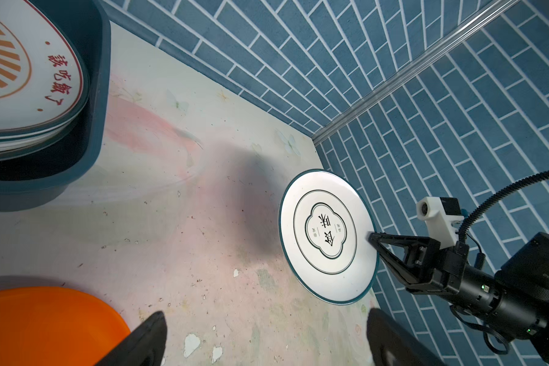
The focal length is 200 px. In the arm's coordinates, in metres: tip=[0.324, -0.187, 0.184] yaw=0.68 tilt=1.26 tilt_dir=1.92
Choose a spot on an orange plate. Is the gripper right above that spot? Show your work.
Orange plate: pixel (43, 325)
Where the gripper would land: (130, 347)
Error right in the image ≈ -0.068 m
Error up in the image ≈ 0.008 m
Image right, in the arm's axes = (cos(yaw), sin(yaw)) = (cos(0.68), sin(0.68)) = (0.778, 0.629)
Image up, in the arm's axes = (-sin(yaw), cos(yaw)) = (-0.629, 0.778)
Move = error right × image right + error up × image up = -0.068 × (0.778, 0.629) + 0.008 × (-0.629, 0.778) = (-0.058, -0.037) m
New position = tip + move = (0.324, -0.187) + (-0.058, -0.037) = (0.266, -0.224) m
Length of the move = √((-0.058)² + (-0.037)²) = 0.069 m
Lined up (within 0.02 m)? 0.069 ≥ 0.02, so no
